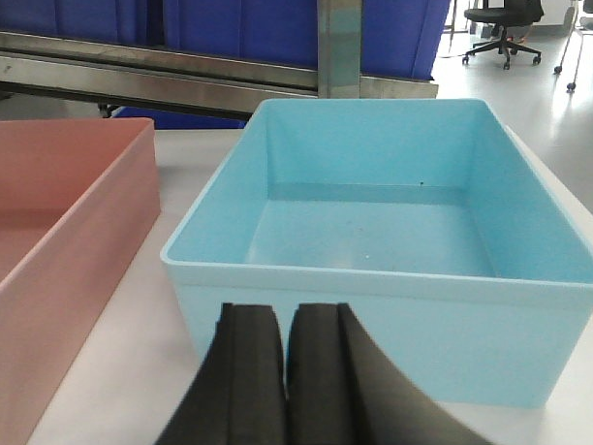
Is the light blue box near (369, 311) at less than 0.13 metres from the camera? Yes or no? no
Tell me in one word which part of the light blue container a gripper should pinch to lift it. Rim
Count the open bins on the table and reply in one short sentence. There are two open bins on the table.
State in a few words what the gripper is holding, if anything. Nothing, it is empty
